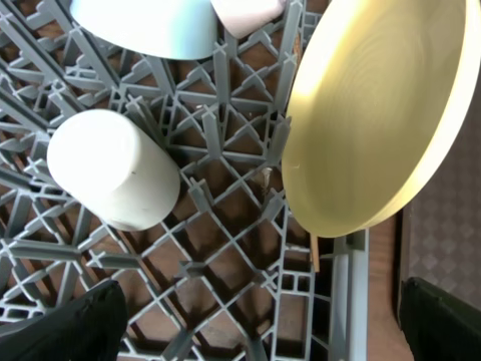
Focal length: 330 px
Looking at the image, the yellow plate at pixel (x=385, y=84) is positioned relative to the cup in this vertical direction: up.
To reach the yellow plate at pixel (x=385, y=84), the cup would have to move horizontally in the image, toward the right.
